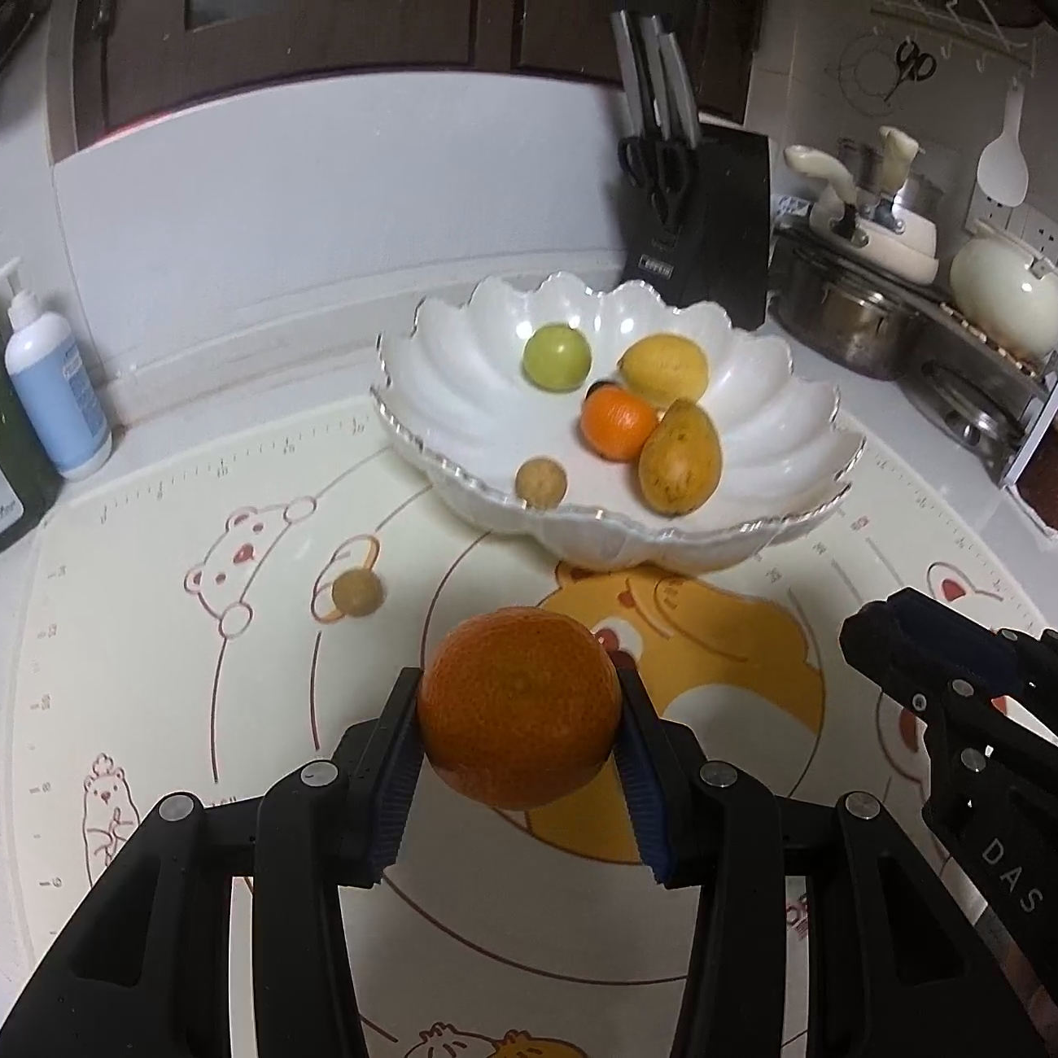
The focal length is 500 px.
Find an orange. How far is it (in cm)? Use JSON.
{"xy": [521, 696], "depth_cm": 9.3}
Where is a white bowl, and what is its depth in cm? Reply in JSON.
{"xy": [462, 413], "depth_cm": 31.2}
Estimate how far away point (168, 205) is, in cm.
23.9
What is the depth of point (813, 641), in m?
0.227
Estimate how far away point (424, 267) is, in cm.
39.8
